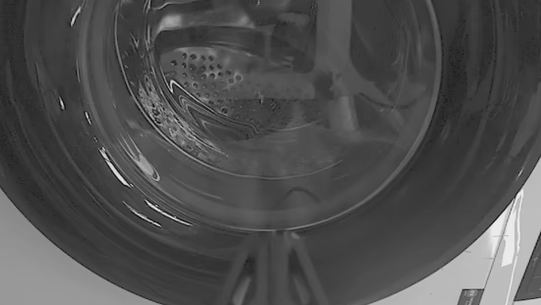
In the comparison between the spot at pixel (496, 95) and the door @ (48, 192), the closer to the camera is the spot at pixel (496, 95).
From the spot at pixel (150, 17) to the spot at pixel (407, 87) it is 241 millimeters.
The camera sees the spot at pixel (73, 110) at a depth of 437 millimeters.
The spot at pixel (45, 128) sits 432 millimeters from the camera.
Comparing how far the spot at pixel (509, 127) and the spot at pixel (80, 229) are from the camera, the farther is the spot at pixel (80, 229).
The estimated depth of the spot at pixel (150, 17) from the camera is 461 millimeters.
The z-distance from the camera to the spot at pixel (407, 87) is 442 millimeters.
